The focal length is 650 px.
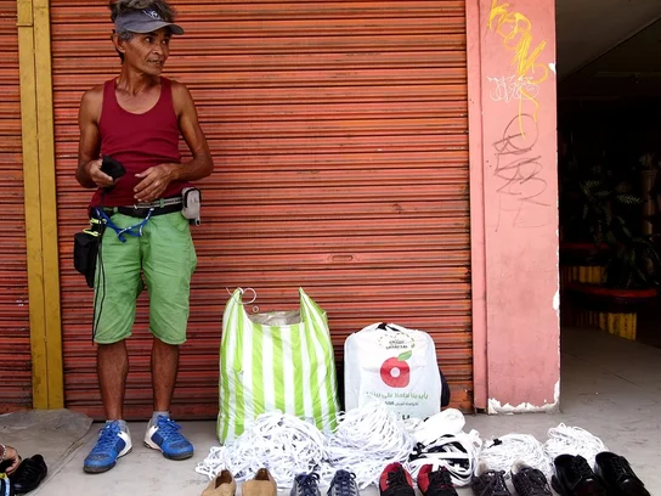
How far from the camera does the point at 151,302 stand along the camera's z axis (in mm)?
3164

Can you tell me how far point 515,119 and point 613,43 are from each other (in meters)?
3.61

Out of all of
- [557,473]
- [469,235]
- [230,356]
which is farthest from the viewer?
[469,235]

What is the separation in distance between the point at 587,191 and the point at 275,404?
5635 mm

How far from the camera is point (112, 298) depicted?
3.08 metres

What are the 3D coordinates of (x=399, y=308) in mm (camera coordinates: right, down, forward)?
(400, 351, 3761)

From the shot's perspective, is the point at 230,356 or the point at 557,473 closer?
the point at 557,473

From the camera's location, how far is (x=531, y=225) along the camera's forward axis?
3.66 m

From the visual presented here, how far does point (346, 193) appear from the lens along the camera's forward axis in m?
3.75

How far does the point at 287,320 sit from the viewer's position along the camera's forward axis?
3.51 metres

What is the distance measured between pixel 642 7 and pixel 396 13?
2.70m

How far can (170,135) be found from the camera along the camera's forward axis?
3181 mm

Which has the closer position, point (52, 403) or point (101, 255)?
point (101, 255)

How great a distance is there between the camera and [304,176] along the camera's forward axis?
12.3 feet

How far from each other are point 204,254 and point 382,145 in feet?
3.96

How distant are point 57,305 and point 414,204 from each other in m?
2.13

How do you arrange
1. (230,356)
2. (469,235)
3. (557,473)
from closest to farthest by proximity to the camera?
(557,473)
(230,356)
(469,235)

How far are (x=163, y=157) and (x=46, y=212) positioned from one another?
3.26ft

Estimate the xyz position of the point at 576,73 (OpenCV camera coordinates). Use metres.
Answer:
(3.03, -2.15, 7.94)

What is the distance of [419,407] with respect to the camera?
332 centimetres

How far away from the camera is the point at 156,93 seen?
10.4 feet

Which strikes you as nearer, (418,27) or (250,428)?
(250,428)

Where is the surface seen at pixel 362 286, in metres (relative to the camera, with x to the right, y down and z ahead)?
(0.19, 0.22, 3.76)
